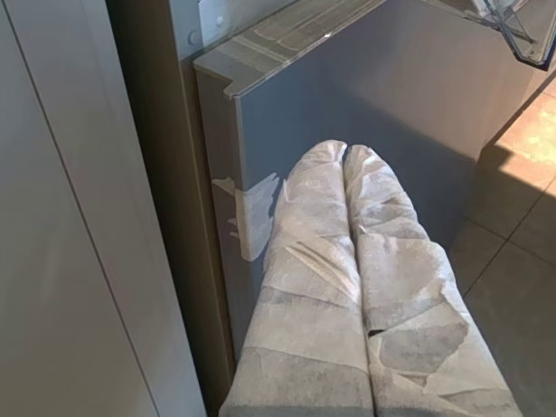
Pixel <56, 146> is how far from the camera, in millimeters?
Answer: 428
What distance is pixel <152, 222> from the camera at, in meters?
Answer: 0.563
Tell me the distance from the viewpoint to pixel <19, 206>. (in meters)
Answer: 0.426
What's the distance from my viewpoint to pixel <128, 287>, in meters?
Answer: 0.580
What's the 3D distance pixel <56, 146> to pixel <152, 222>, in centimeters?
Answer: 15.3
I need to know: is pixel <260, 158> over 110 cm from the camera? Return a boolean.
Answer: False
